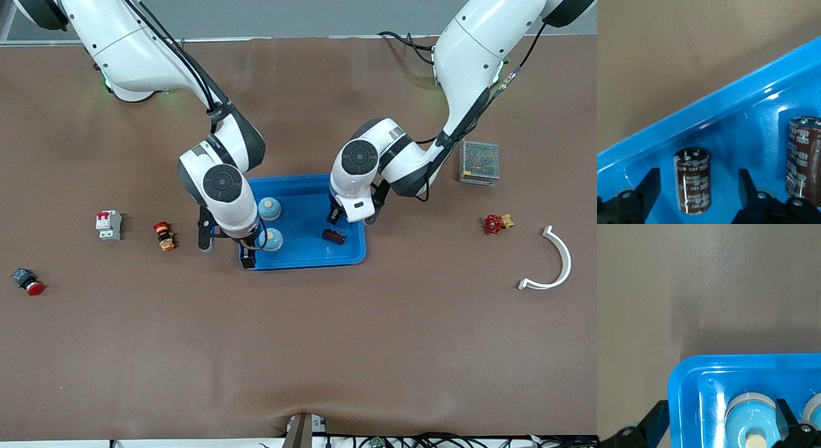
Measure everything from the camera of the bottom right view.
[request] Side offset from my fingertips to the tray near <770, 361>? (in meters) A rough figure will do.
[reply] right: 0.05 meters
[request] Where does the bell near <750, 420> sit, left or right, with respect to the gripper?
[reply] right
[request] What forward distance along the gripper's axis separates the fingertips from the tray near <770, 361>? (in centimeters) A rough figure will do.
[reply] 1 centimeter
